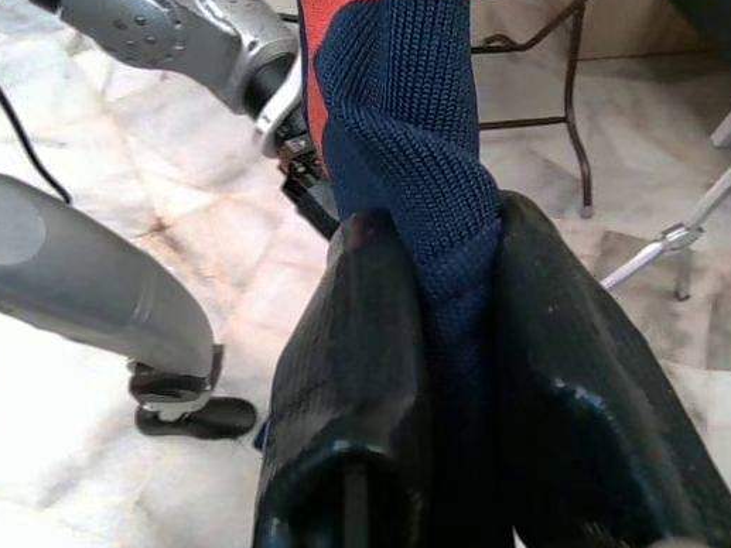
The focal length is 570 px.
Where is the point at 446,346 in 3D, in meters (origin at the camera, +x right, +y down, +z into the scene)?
(0.010, 0.009, 0.067)

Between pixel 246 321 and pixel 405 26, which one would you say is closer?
pixel 405 26

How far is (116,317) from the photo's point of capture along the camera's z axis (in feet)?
1.568

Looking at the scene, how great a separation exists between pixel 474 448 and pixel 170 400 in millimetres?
645

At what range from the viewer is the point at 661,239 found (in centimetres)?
88.7

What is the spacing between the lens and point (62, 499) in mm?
908

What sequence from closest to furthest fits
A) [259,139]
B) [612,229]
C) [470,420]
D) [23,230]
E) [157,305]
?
1. [470,420]
2. [259,139]
3. [23,230]
4. [157,305]
5. [612,229]

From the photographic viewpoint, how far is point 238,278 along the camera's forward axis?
110.7 centimetres

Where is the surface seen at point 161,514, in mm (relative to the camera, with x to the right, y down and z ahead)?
(-317, 377, 902)

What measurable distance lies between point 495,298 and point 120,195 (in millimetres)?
1231

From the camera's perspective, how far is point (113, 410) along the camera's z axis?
3.205 feet

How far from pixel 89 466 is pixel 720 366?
1.170m

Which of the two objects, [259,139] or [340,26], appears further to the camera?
[259,139]

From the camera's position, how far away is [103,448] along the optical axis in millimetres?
947

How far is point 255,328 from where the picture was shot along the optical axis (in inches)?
41.84

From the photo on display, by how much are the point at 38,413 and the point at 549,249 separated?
3.570 ft

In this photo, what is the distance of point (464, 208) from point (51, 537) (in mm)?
1031

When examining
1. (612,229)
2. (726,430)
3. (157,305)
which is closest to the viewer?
(157,305)

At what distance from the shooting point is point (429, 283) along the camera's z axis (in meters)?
0.068

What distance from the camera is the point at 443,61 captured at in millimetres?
75

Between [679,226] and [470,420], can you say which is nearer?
[470,420]

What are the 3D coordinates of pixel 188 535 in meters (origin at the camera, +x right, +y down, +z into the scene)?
(-0.272, 0.405, 0.889)
